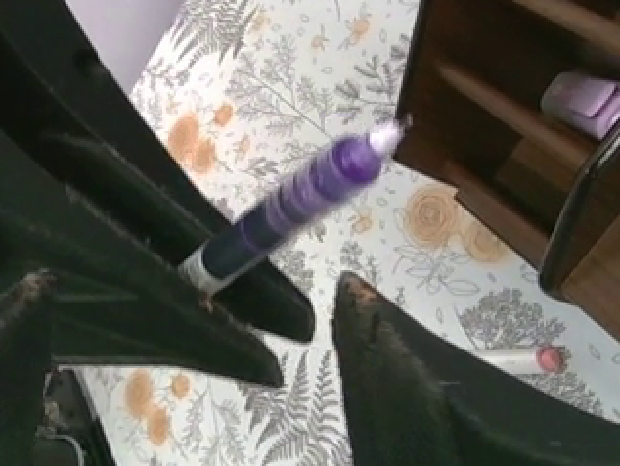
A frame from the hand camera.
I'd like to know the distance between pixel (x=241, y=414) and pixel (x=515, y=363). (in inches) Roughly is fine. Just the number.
8
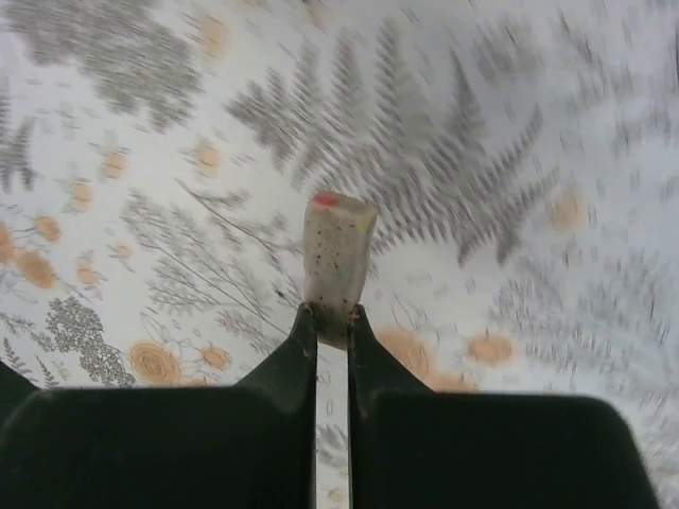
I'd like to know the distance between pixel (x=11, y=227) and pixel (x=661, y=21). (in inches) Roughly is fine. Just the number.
15
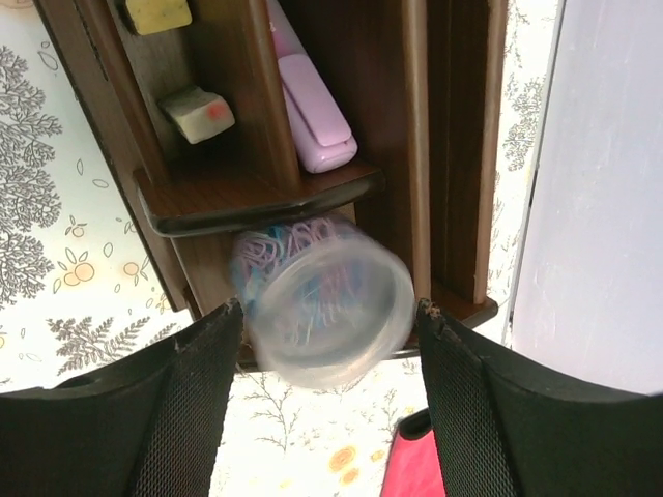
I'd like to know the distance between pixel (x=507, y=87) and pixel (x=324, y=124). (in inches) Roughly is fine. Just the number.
10
